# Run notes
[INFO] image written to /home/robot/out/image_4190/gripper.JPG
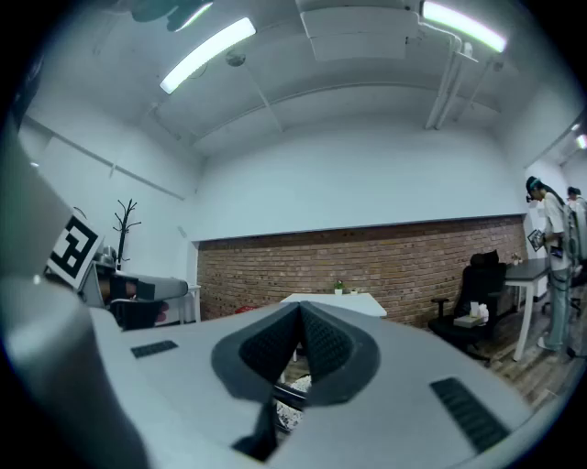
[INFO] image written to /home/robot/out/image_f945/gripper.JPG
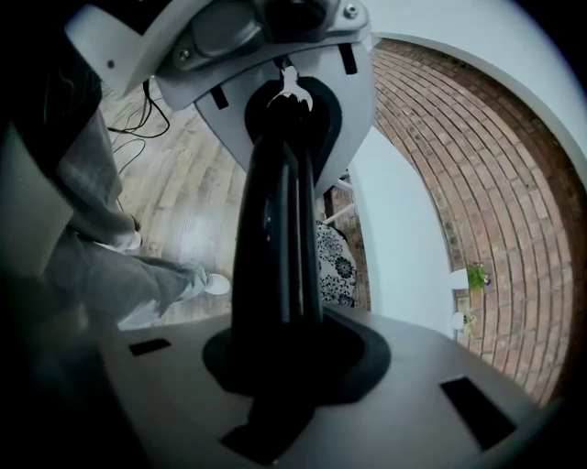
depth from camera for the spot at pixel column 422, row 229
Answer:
The camera is separated from the spot at pixel column 422, row 229 by 0.25 m.
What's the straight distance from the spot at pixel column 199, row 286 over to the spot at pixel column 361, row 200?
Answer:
The spot at pixel column 199, row 286 and the spot at pixel column 361, row 200 sit about 0.83 m from each other.
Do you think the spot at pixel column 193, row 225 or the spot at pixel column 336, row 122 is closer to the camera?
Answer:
Of the spot at pixel column 336, row 122 and the spot at pixel column 193, row 225, the one nearer the lens is the spot at pixel column 336, row 122.
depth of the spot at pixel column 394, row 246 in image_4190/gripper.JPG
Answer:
The distance from the camera to the spot at pixel column 394, row 246 in image_4190/gripper.JPG is 1.28 m.
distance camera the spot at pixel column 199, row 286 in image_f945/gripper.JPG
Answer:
In camera coordinates, the spot at pixel column 199, row 286 in image_f945/gripper.JPG has a depth of 0.63 m.
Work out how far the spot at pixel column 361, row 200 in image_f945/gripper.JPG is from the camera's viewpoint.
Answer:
The estimated depth of the spot at pixel column 361, row 200 in image_f945/gripper.JPG from the camera is 0.16 m.
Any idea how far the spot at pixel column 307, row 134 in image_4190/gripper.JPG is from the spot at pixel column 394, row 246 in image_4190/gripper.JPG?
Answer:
Straight-line distance, the spot at pixel column 307, row 134 in image_4190/gripper.JPG to the spot at pixel column 394, row 246 in image_4190/gripper.JPG: 1.87 m.
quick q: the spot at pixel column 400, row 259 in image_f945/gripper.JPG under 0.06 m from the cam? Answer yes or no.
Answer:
no
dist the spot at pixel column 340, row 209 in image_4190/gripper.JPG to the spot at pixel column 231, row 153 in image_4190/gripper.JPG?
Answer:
The spot at pixel column 340, row 209 in image_4190/gripper.JPG and the spot at pixel column 231, row 153 in image_4190/gripper.JPG sit about 2.22 m from each other.
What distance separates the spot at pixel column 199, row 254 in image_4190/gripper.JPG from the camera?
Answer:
In camera coordinates, the spot at pixel column 199, row 254 in image_4190/gripper.JPG has a depth of 2.13 m.
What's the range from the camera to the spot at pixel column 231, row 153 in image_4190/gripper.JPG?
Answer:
The spot at pixel column 231, row 153 in image_4190/gripper.JPG lies at roughly 2.24 m from the camera.
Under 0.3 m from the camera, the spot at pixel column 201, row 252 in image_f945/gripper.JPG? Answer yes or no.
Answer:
no
